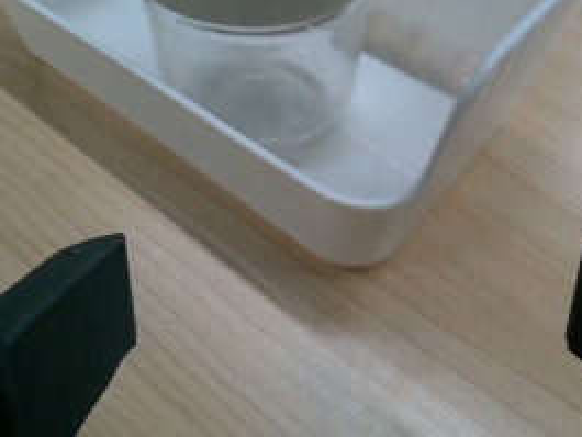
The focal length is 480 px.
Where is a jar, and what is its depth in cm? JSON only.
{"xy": [258, 23], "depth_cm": 14.0}
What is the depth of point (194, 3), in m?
0.138
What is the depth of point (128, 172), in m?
0.203
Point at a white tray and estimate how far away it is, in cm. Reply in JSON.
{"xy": [466, 16], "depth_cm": 21.7}
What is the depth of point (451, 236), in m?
0.190
